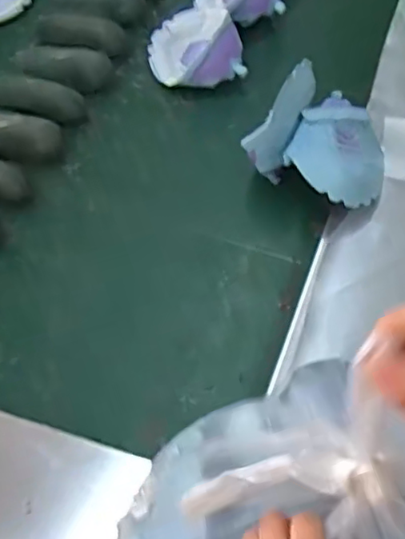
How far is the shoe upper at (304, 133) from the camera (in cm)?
73.7
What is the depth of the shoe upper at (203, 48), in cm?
88.9
